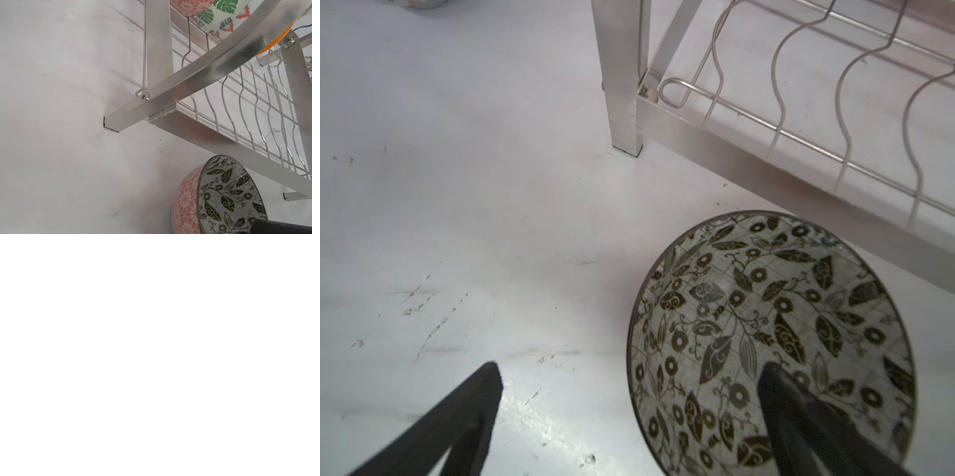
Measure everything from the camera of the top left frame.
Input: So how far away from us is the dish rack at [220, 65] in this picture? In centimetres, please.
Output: approximately 18.2cm
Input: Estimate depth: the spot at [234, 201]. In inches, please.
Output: approximately 12.0in
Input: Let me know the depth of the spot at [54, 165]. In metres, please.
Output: approximately 0.189m
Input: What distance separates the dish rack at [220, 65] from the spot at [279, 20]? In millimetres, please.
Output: approximately 34mm
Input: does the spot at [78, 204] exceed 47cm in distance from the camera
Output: no
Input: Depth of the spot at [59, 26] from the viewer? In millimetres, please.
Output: approximately 242mm
